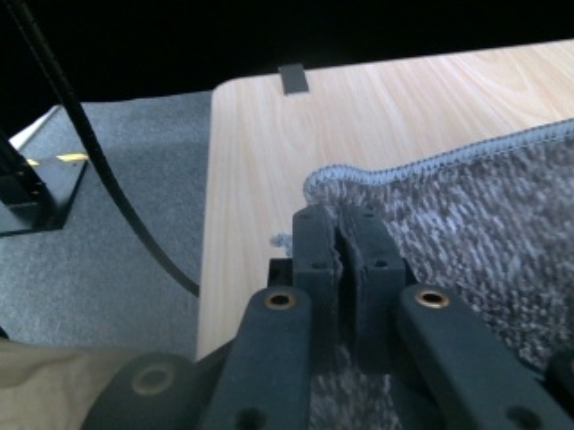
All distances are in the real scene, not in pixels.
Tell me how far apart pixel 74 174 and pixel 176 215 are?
1.464 feet

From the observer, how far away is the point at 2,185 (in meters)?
1.20

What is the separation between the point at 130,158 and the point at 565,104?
1.33 meters

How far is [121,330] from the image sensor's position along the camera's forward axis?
0.94m

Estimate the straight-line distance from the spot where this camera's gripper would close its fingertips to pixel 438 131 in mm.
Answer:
208

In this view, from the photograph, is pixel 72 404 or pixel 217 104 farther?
pixel 217 104

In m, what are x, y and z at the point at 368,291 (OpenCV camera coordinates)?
(0.016, 0.015, 0.076)

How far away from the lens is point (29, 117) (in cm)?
133.0

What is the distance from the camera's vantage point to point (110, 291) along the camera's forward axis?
1021 millimetres

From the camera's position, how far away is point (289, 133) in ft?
0.98

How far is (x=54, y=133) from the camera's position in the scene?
5.028 ft

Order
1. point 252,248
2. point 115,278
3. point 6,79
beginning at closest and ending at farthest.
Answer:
point 252,248
point 115,278
point 6,79

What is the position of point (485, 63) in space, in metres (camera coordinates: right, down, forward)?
(0.177, -0.135, 0.340)

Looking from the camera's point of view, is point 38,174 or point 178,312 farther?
point 38,174

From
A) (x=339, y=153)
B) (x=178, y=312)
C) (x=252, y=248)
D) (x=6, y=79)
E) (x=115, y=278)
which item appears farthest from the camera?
(x=6, y=79)

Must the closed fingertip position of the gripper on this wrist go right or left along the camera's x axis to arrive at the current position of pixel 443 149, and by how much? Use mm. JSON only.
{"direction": "right", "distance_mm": 98}

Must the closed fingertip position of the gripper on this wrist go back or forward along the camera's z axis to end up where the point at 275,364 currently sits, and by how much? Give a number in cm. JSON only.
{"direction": "back", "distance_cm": 5.5}

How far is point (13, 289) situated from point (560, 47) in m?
1.26

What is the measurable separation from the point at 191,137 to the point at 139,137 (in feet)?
0.66

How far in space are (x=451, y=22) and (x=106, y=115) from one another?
1.29 m

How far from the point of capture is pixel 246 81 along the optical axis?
0.36 m

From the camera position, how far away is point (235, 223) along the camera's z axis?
0.800 feet

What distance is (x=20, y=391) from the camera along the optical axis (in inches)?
9.27

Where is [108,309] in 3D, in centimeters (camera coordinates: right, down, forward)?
(-44.6, 23.6, 98.7)

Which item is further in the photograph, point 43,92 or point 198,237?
point 43,92

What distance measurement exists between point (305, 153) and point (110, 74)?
1.22 meters

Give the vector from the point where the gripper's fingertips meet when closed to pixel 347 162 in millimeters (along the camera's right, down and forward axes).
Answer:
(30, -43, 159)
